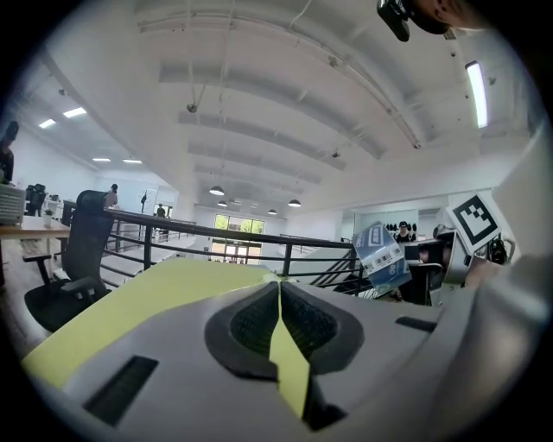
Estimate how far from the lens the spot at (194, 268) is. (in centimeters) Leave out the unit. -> 72
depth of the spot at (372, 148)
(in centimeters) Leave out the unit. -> 285
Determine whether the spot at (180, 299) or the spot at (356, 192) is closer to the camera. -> spot at (180, 299)
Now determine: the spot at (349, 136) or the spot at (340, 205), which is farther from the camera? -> spot at (340, 205)
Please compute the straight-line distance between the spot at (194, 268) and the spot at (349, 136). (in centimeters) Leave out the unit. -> 372
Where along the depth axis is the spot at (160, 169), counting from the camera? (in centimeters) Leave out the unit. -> 266
